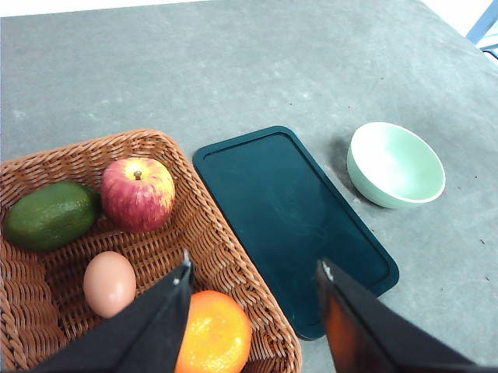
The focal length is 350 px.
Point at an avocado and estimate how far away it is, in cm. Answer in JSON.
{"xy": [51, 215], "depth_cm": 31.7}
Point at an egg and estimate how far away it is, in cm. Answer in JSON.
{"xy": [110, 284], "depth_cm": 30.6}
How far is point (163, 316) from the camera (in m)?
0.093
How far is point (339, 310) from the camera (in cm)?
10.0
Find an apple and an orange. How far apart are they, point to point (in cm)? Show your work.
Apple: pixel (138, 193), depth ~ 33.2 cm
Orange: pixel (214, 333), depth ~ 28.6 cm
Gap in the image plane ~ 13.6 cm
Depth gap = 33.2 - 28.6 = 4.6 cm
Straight-line distance = sqrt(gap in the image plane**2 + depth gap**2) = sqrt(13.6**2 + 4.6**2) = 14.4 cm
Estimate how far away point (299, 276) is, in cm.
40.6
